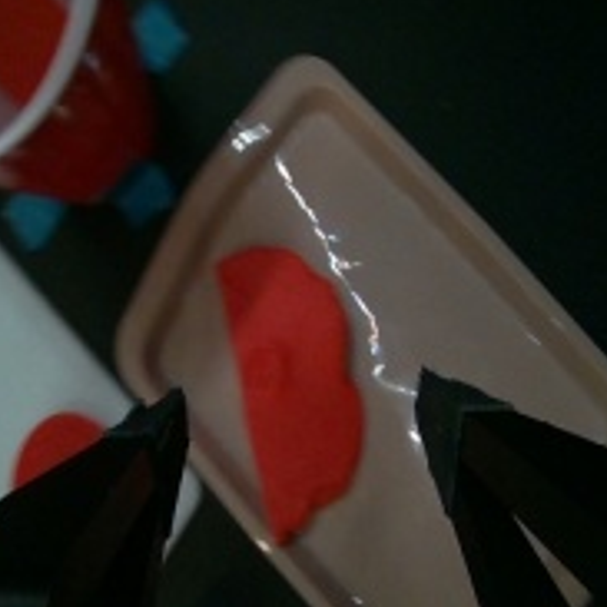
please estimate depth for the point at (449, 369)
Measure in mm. 276 mm
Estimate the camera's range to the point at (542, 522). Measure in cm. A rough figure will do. 9 cm
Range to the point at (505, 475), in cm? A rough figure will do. 10 cm
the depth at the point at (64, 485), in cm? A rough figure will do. 9 cm
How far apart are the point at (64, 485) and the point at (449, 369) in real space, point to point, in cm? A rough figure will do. 22 cm
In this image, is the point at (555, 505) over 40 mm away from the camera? yep
